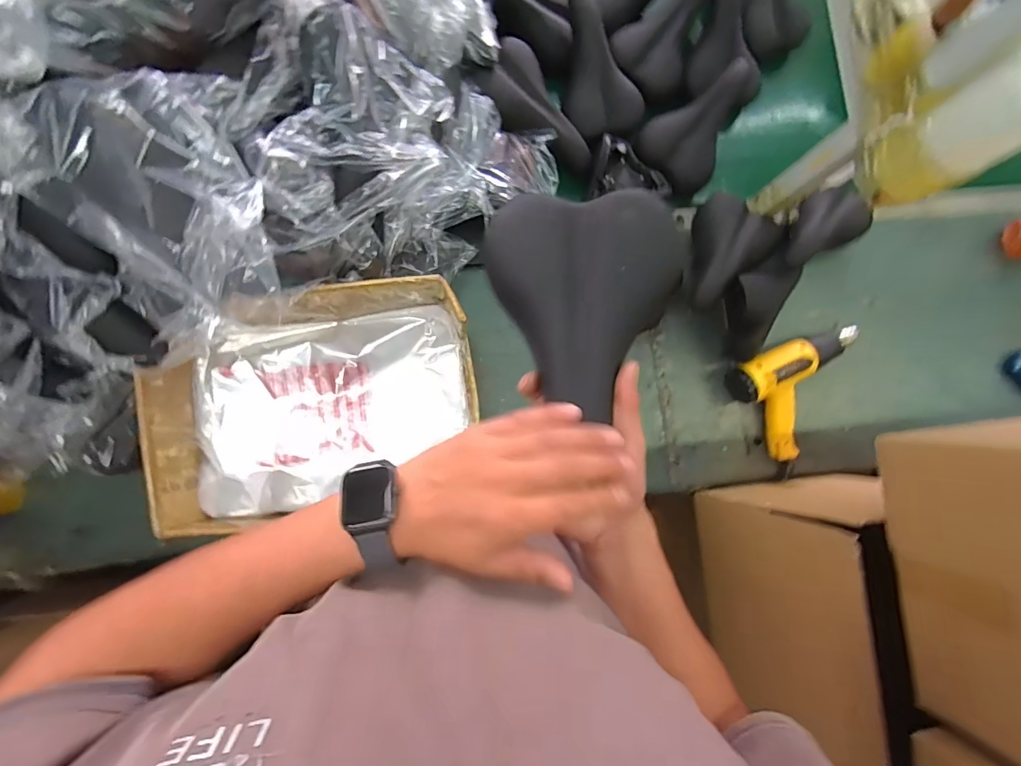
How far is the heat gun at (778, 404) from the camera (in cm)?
88.2
